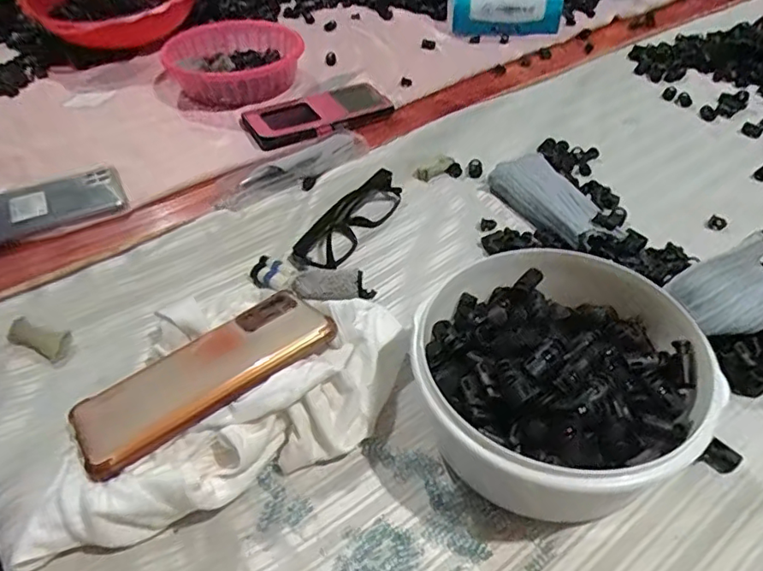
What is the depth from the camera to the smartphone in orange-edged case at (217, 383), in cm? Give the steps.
Edge pixels: (80, 452), (326, 315)
Real size across the line of sight ≈ 18.1 cm
Size in the image = sqrt((326 - 80)^2 + (452 - 315)^2) = 282 px
Focal length ≈ 560 px
Depth = focal length * real size / size in the image = 560 * 18.1 / 282 = 35.9 cm
